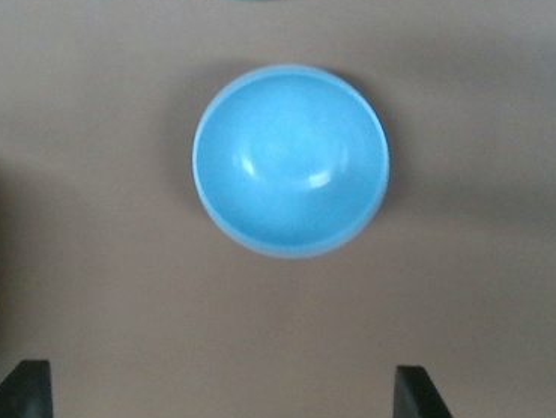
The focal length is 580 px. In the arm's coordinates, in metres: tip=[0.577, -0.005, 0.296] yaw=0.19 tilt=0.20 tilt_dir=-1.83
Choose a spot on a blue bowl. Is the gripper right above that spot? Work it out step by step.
Blue bowl: at (290, 151)
Where the gripper would land: (280, 153)
Offset right in the picture ≈ 0.008 m
Offset up in the picture ≈ 0.003 m
Picture right, in the arm's axes = (cos(yaw), sin(yaw)) = (cos(0.19), sin(0.19)) = (0.982, 0.189)
Picture up, in the arm's axes = (-sin(yaw), cos(yaw)) = (-0.189, 0.982)
Move = offset right × picture right + offset up × picture up = 0.008 × (0.982, 0.189) + 0.003 × (-0.189, 0.982) = (0.007, 0.004) m
New position = tip + move = (0.577, -0.005) + (0.007, 0.004) = (0.584, -0.001) m
Length of the move = √(0.007² + 0.004²) = 0.008 m
Lined up (within 0.02 m)? 0.008 < 0.02, so yes
